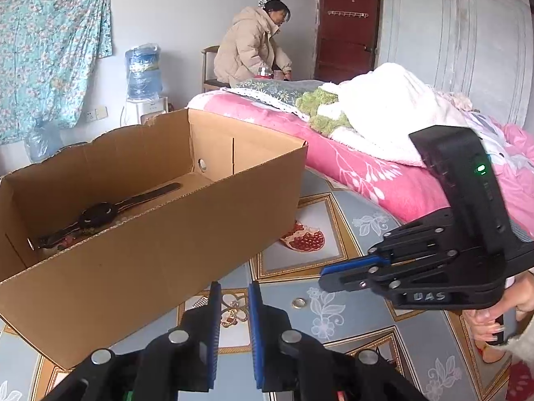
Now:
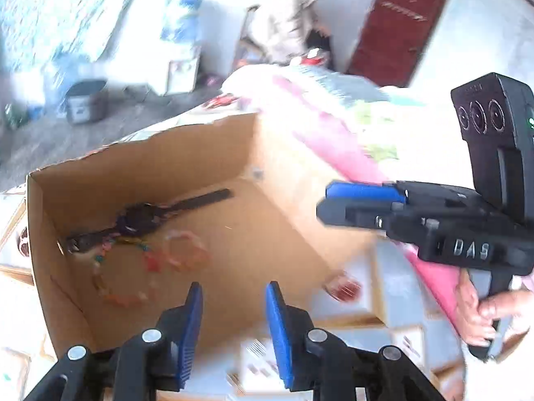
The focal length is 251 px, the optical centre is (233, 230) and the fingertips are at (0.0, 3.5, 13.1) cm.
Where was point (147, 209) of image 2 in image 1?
[103, 206]
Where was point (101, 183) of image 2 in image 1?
[61, 185]
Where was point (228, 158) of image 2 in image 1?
[172, 155]
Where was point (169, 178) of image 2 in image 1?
[121, 178]
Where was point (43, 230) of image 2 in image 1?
[13, 225]
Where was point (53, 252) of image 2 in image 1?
[24, 247]
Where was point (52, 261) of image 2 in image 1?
[22, 254]
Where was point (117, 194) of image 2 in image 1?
[77, 196]
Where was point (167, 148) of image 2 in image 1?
[111, 149]
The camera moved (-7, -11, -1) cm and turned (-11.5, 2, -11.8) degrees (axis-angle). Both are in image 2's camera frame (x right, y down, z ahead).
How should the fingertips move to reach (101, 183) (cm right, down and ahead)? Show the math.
Match in image 1: (61, 185)
Lens distortion: too large to triangulate
Depth ≈ 26.6 cm
Right of the camera ≈ -15.8 cm
Down from the camera ≈ -5.5 cm
From the fingertips = (right, down, depth) − fingertips = (-15.8, -5.5, 26.6) − (0.0, 3.5, 13.1) = (-15.8, -9.0, 13.5) cm
Between the fingers? no
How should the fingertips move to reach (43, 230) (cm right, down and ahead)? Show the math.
Match in image 1: (13, 225)
Lens distortion: too large to triangulate
Depth ≈ 20.3 cm
Right of the camera ≈ -19.7 cm
Down from the camera ≈ 0.0 cm
From the fingertips = (right, down, depth) − fingertips = (-19.7, 0.0, 20.3) − (0.0, 3.5, 13.1) = (-19.7, -3.5, 7.2) cm
Between the fingers? no
